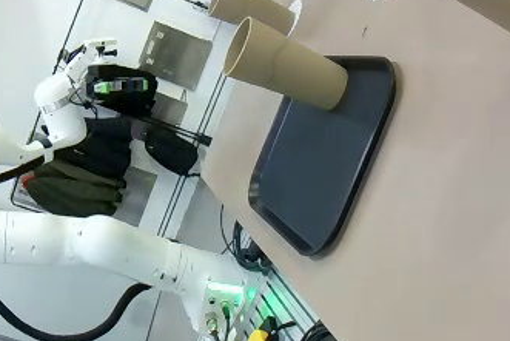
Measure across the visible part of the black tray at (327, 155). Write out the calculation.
Real span ~ 26.8 cm
Edge pixels: (283, 236), (358, 57)
Span in pixels = sqrt((358 - 283)**2 + (236 - 57)**2) = 194 px
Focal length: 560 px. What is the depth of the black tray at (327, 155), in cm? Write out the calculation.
Distance = focal length * real span / span in pixels = 560 * 26.8 / 194 = 77.4 cm
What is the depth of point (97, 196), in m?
4.272
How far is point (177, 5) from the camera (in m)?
4.327
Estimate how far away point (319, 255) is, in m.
0.678
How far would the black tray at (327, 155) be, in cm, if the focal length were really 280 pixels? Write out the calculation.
Distance = focal length * real span / span in pixels = 280 * 26.8 / 194 = 38.7 cm
